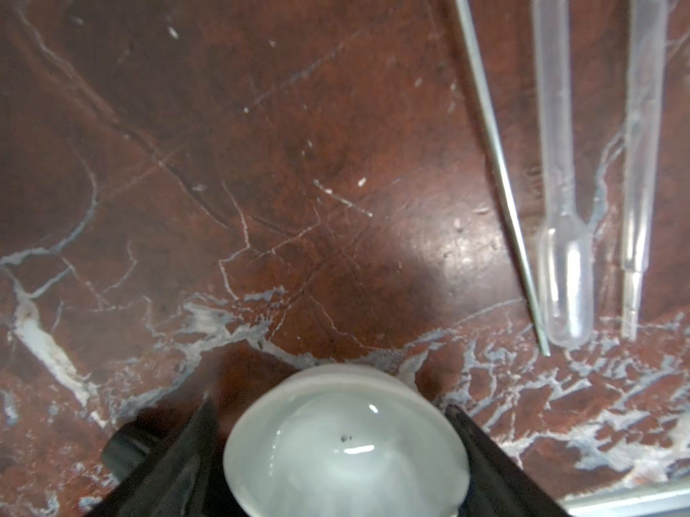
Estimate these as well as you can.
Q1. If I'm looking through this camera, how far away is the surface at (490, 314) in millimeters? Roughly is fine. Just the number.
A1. 92

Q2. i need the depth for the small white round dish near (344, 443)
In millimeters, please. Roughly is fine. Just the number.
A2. 84

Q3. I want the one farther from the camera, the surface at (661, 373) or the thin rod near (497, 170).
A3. surface at (661, 373)

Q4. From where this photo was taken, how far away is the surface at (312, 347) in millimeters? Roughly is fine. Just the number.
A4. 93

